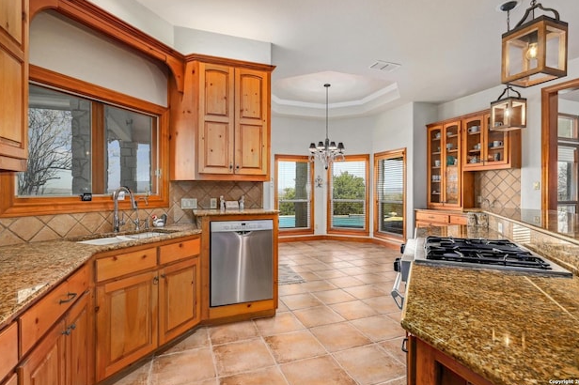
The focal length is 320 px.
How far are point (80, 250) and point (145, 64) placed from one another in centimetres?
197

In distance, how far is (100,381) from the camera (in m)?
2.02

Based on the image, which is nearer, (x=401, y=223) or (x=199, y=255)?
(x=199, y=255)

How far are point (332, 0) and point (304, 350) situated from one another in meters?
2.99

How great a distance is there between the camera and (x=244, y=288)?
10.1 ft

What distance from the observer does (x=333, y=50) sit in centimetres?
387

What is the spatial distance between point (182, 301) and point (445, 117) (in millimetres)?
5696

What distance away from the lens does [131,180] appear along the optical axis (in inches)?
121

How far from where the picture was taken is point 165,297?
2.50 metres

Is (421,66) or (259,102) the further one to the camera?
(421,66)

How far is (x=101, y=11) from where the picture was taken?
245cm

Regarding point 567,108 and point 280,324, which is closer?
point 280,324

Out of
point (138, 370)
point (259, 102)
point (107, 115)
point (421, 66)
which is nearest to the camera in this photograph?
point (138, 370)

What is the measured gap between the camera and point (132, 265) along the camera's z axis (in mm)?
2207

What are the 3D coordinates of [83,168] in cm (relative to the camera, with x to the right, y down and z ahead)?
(-170, -20, 264)

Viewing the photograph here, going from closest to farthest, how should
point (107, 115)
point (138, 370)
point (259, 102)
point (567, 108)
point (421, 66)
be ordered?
1. point (138, 370)
2. point (107, 115)
3. point (259, 102)
4. point (421, 66)
5. point (567, 108)

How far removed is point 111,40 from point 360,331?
11.1 feet

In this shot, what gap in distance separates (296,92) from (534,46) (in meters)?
4.80

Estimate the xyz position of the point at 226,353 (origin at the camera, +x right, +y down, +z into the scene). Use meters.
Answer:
(-0.49, 1.26, 2.52)

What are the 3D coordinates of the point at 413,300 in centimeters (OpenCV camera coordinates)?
(40, 35, 104)

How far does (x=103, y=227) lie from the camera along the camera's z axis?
2676 mm

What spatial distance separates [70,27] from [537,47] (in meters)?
3.15

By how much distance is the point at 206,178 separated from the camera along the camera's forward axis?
10.6 feet
